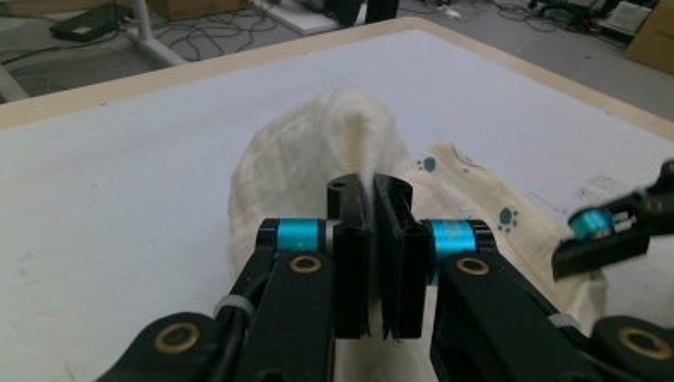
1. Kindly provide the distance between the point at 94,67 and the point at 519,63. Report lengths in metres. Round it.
1.72m
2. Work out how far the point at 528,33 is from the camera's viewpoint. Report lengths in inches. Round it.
103in
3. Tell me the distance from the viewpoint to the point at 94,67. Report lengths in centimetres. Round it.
157cm
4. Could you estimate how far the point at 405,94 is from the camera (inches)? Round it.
14in
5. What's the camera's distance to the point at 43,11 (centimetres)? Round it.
183cm
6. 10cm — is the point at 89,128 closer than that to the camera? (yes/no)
No
